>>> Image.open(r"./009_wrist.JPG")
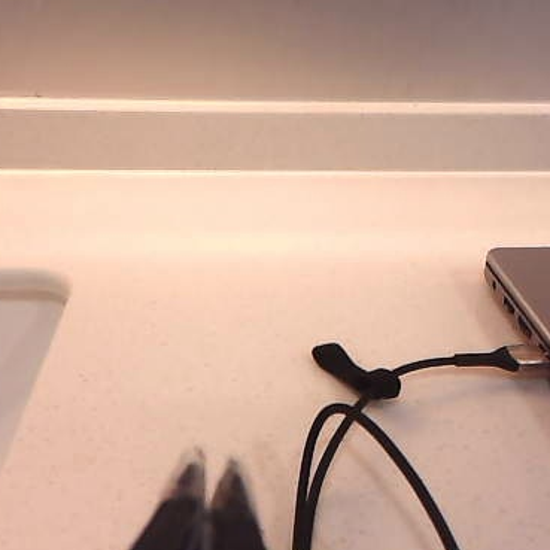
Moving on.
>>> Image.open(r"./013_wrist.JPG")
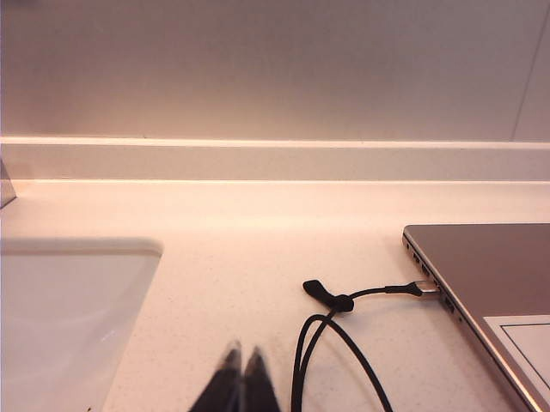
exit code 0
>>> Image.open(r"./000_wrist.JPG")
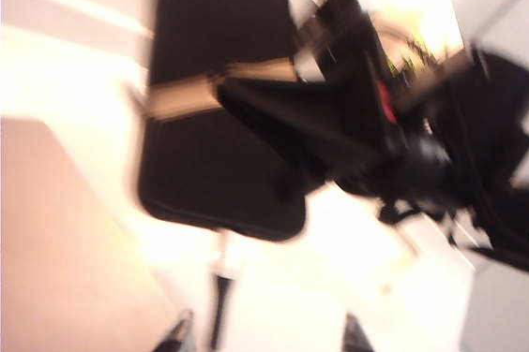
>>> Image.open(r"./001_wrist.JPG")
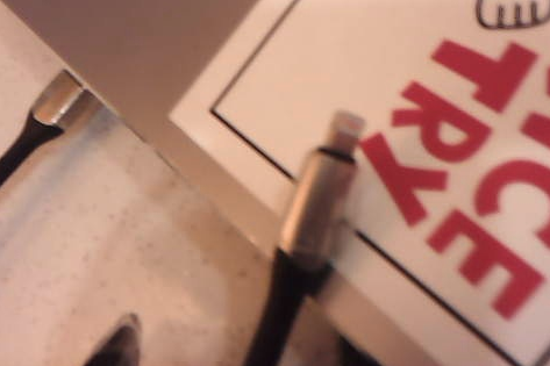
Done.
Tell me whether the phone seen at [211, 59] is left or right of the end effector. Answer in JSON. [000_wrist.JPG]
{"estimate": "left"}

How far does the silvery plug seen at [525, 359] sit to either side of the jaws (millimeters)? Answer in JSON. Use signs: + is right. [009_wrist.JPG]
{"right_mm": 117}

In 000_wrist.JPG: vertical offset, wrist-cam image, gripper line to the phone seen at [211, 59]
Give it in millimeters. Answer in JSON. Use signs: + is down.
{"down_mm": -25}

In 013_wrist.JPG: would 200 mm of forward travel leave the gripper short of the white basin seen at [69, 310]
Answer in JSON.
{"estimate": false}

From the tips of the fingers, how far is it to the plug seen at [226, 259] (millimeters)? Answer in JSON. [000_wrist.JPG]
{"estimate_mm": 76}

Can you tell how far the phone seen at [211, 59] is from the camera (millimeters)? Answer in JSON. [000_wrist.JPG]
{"estimate_mm": 199}

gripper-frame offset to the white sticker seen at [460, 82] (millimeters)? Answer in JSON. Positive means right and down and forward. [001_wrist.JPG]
{"right_mm": 41, "down_mm": -41, "forward_mm": 23}

